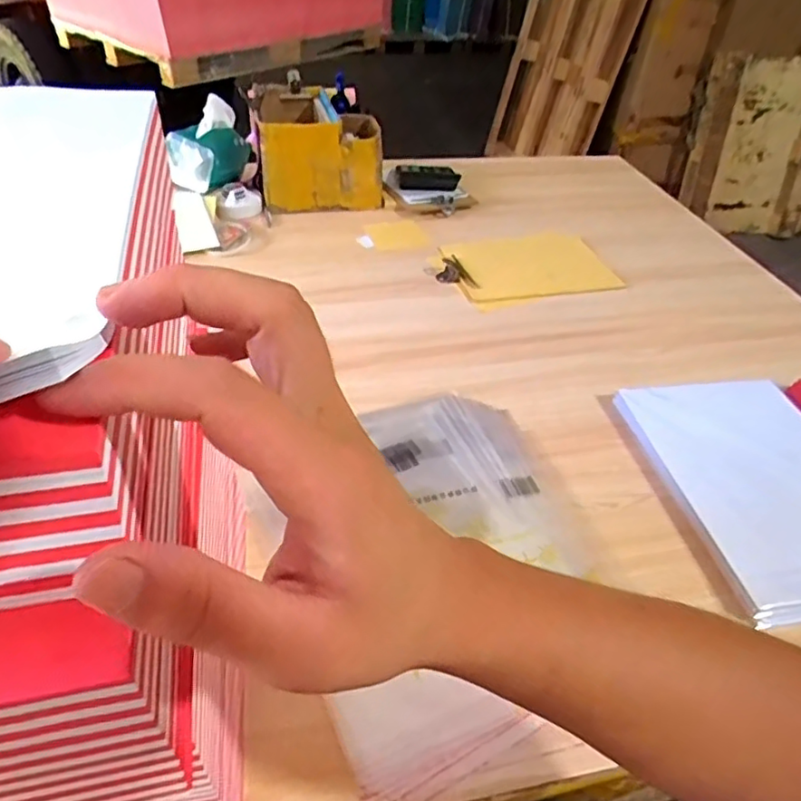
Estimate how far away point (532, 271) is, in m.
0.97
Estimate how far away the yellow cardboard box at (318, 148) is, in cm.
112.6
